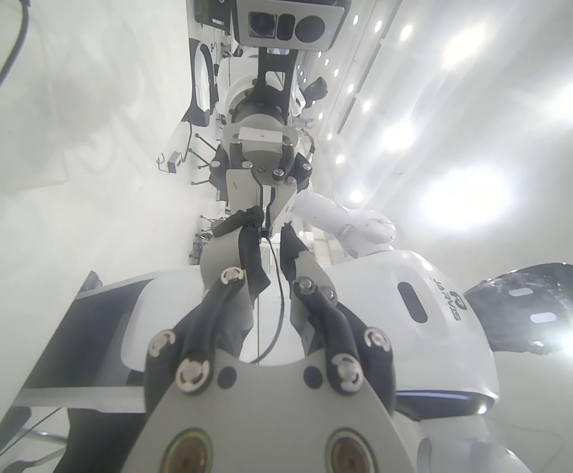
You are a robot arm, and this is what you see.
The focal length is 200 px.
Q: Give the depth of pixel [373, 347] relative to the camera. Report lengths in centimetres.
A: The camera is 6.8 cm from pixel [373, 347].
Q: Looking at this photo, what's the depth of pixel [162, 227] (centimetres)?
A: 222.3 cm.
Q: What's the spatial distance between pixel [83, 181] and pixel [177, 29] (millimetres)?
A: I'd say 409 mm.
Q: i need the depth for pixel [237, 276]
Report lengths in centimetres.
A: That's 9.1 cm.
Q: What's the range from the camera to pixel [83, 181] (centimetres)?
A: Pixel [83, 181] sits about 21.8 cm away.
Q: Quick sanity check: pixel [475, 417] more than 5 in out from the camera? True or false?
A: true
